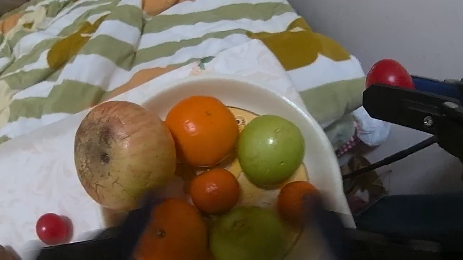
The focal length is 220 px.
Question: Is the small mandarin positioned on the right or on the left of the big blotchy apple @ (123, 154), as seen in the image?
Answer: Right.

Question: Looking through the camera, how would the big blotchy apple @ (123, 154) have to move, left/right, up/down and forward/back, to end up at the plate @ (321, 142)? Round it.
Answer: Right by 14 centimeters; up by 0 centimeters; forward by 8 centimeters.

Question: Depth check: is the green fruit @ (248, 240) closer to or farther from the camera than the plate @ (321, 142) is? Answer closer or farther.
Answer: Closer.

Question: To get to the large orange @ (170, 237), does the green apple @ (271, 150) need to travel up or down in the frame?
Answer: Down.

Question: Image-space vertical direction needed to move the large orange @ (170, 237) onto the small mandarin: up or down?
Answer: Up.

